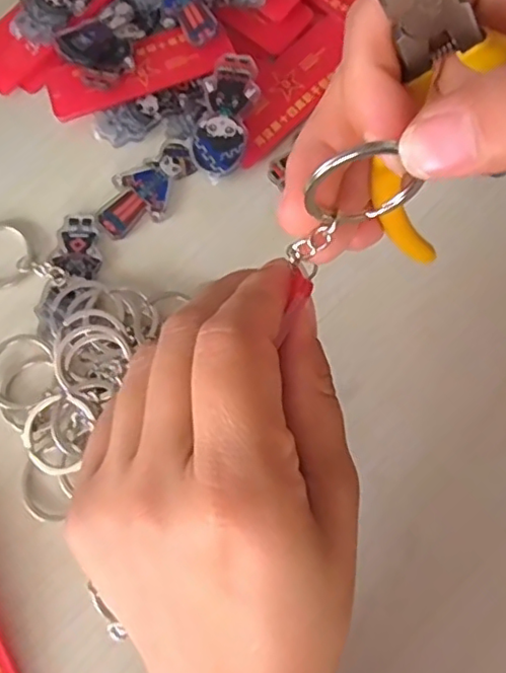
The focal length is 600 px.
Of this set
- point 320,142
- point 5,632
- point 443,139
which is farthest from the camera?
point 5,632

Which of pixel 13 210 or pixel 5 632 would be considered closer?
pixel 5 632

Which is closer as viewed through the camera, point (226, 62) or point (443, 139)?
point (443, 139)

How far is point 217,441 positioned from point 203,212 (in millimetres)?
148

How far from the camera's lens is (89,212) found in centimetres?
26.1

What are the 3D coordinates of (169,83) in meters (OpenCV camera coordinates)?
(-0.037, -0.114, 0.264)

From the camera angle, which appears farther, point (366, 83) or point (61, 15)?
point (61, 15)

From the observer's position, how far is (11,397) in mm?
250

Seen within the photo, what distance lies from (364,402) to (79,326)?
11.8 centimetres

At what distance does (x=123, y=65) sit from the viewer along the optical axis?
261 mm

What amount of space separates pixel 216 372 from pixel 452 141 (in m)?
0.072

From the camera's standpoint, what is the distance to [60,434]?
234mm

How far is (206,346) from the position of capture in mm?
144

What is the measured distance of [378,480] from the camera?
0.784 ft

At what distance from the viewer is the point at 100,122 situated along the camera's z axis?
26.4cm

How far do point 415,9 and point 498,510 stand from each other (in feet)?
0.618

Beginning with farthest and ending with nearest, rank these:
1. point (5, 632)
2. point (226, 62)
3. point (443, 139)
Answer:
point (226, 62), point (5, 632), point (443, 139)

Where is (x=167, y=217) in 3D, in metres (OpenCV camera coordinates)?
(-0.037, -0.052, 0.261)

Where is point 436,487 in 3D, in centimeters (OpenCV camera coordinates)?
(7.2, 5.8, 23.9)

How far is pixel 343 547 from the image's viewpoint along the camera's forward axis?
0.159 metres

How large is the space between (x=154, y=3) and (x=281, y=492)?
0.236m

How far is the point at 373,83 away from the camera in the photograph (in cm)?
12.8

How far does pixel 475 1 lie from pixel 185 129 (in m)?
0.161
